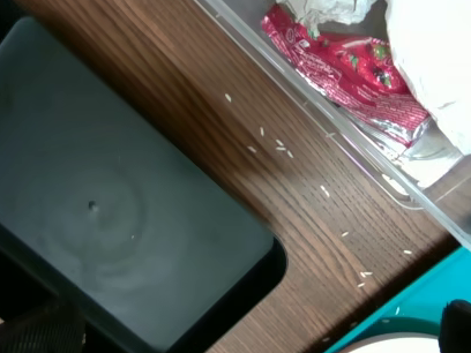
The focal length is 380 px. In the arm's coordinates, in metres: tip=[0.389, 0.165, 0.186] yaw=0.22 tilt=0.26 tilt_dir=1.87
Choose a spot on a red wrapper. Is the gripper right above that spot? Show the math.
Red wrapper: at (342, 67)
Where the gripper would land: (266, 177)
Offset right in the image ≈ 0.047 m
Offset up in the image ≈ 0.078 m
Image right, in the arm's axes = (cos(yaw), sin(yaw)) = (cos(0.22), sin(0.22)) = (0.976, 0.218)
Image up, in the arm's axes = (-sin(yaw), cos(yaw)) = (-0.218, 0.976)
Move = offset right · image right + offset up · image up = 0.047 · (0.976, 0.218) + 0.078 · (-0.218, 0.976) = (0.029, 0.086) m
Goal = tip + move = (0.389, 0.165) + (0.029, 0.086) = (0.418, 0.251) m
Length of the move = √(0.029² + 0.086²) = 0.091 m
Lined up (within 0.02 m)? 0.091 ≥ 0.02, so no
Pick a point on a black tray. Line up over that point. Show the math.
Black tray: at (101, 204)
Where the gripper would land: (266, 177)
Offset right in the image ≈ -0.130 m
Offset up in the image ≈ -0.023 m
Image right, in the arm's axes = (cos(yaw), sin(yaw)) = (cos(0.22), sin(0.22)) = (0.976, 0.218)
Image up, in the arm's axes = (-sin(yaw), cos(yaw)) = (-0.218, 0.976)
Move = offset right · image right + offset up · image up = -0.130 · (0.976, 0.218) + (-0.023) · (-0.218, 0.976) = (-0.122, -0.051) m
Goal = tip + move = (0.389, 0.165) + (-0.122, -0.051) = (0.267, 0.114) m
Length of the move = √((-0.122)² + (-0.051)²) = 0.132 m
Lined up before the move (within 0.02 m)? 0.132 ≥ 0.02, so no
